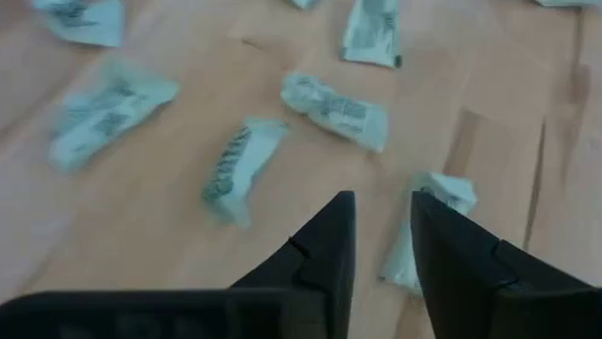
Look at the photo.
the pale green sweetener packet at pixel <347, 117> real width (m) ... 0.018
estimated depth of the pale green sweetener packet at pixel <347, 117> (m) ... 0.183
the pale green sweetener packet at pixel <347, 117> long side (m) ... 0.054
